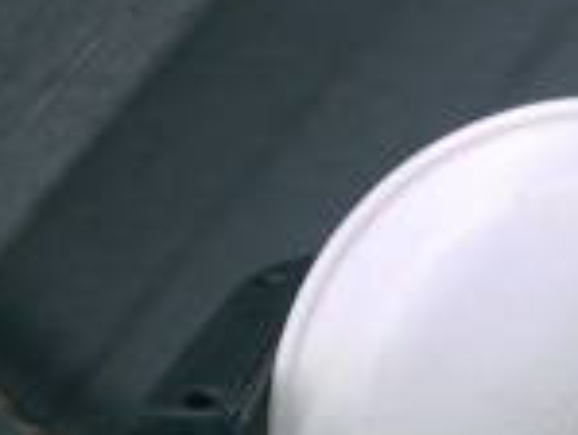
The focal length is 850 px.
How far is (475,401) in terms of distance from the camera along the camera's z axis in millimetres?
78

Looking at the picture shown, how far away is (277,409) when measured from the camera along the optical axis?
0.275ft

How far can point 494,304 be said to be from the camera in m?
0.079

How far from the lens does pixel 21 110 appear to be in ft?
5.390

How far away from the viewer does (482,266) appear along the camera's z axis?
3.18 inches

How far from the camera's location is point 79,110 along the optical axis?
63.42 inches

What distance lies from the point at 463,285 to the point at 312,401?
0.061 feet

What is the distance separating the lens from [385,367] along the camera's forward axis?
0.081 metres

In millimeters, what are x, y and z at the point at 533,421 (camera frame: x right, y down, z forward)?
(23, 19, 76)

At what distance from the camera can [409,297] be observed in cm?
8.2

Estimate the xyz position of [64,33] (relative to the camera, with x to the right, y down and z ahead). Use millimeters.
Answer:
(-386, -328, 1663)

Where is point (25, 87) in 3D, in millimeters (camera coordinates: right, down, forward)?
(-449, -227, 1654)

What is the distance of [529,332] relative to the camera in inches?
3.05

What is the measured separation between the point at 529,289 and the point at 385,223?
0.016 m
